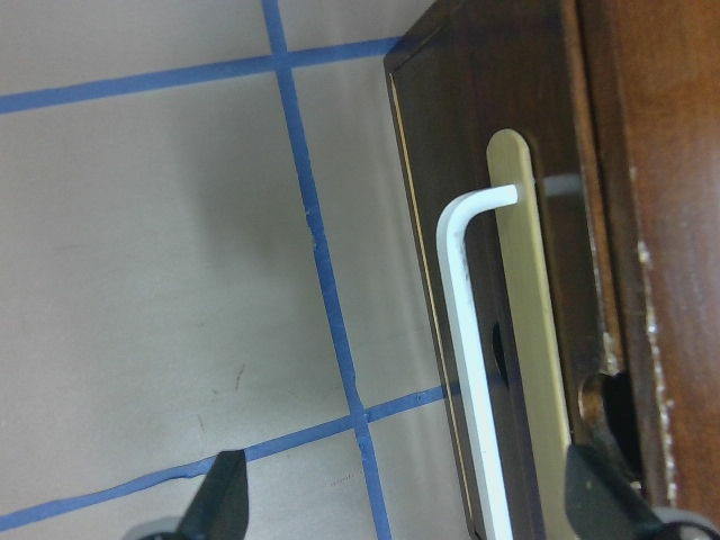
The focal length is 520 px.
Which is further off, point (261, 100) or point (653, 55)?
Point (261, 100).
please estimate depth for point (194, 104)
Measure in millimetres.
320 mm.
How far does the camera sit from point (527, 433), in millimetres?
235 mm.
